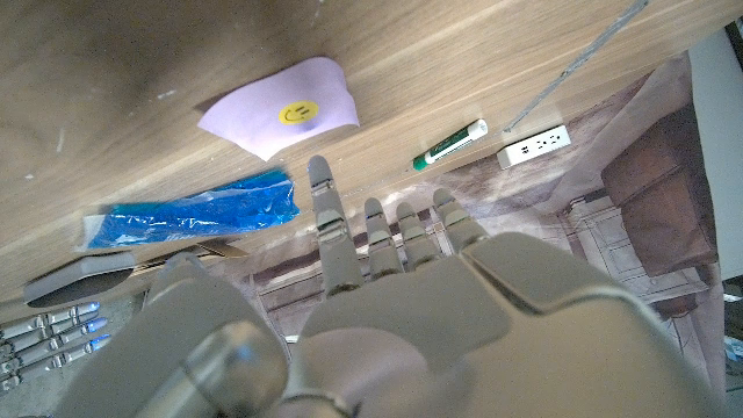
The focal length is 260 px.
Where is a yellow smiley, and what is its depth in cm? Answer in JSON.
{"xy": [303, 109], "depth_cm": 15.2}
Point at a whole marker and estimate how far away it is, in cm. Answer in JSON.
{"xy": [473, 132], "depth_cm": 31.6}
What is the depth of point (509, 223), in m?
0.67
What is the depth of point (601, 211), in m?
0.63
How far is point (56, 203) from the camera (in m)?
0.16
